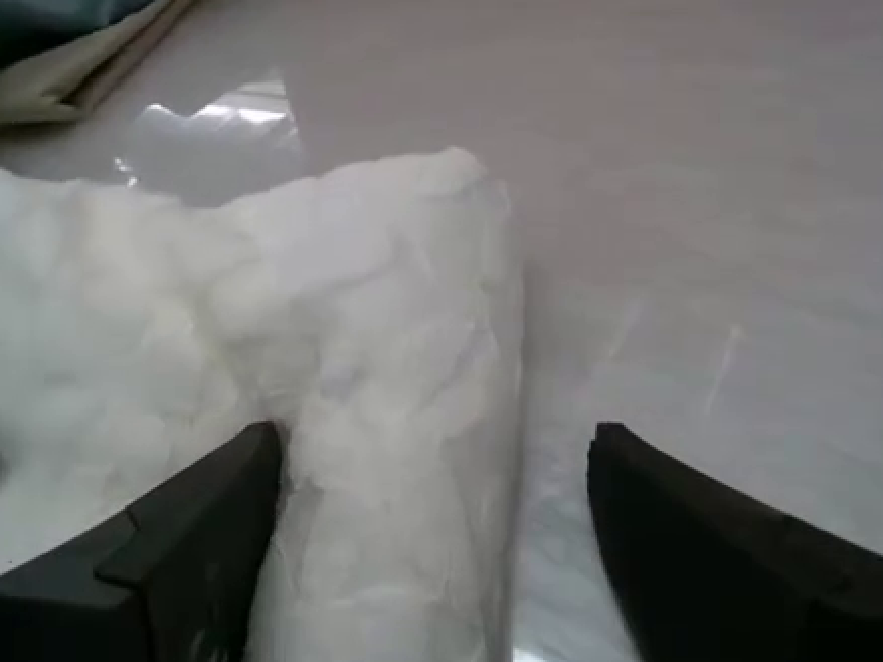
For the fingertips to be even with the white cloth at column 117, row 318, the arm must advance 1.8 cm.
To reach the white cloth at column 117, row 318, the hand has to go left.
